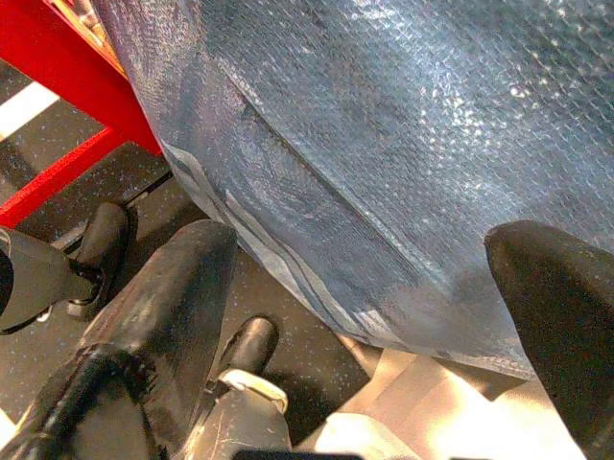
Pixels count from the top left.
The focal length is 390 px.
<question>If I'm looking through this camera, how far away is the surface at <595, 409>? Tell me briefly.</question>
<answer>Close to 6.6 cm.</answer>
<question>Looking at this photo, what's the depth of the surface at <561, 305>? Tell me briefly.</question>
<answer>Approximately 7.3 cm.</answer>
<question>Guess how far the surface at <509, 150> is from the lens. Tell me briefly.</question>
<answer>10.5 cm from the camera.</answer>
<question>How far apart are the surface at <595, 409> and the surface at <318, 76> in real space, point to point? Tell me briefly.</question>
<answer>approx 11.0 cm</answer>
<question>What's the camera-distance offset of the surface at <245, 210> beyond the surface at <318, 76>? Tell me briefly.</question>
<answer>My estimate is 15.3 cm.</answer>
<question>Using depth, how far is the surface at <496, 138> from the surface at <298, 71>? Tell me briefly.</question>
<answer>It comes to 6.7 cm.</answer>
